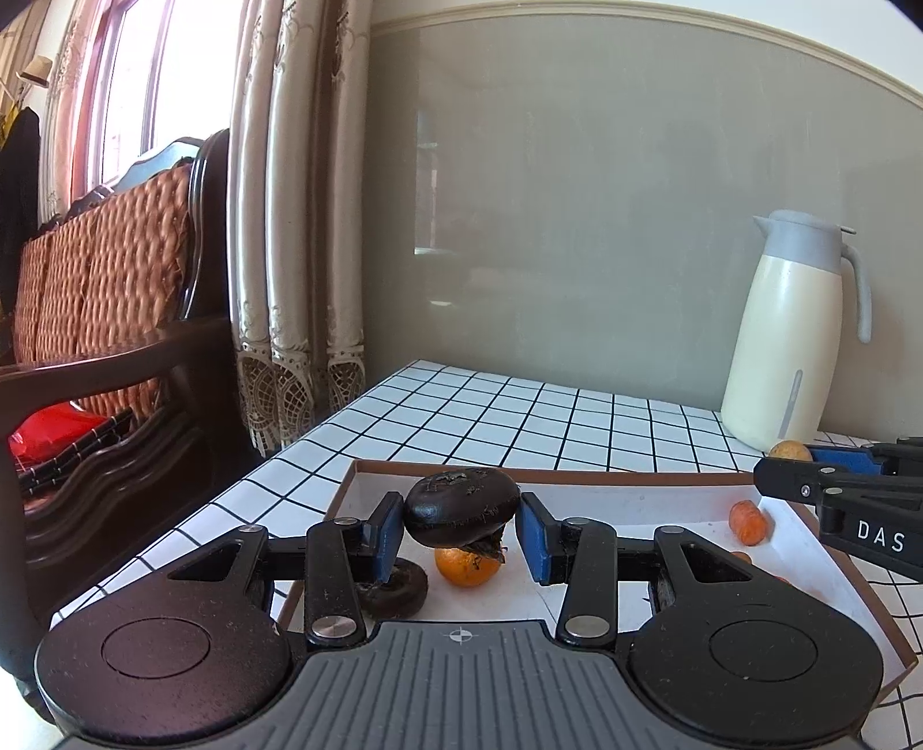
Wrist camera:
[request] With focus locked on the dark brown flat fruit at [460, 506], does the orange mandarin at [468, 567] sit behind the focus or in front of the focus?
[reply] behind the focus
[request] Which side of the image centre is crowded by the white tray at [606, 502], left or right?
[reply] right
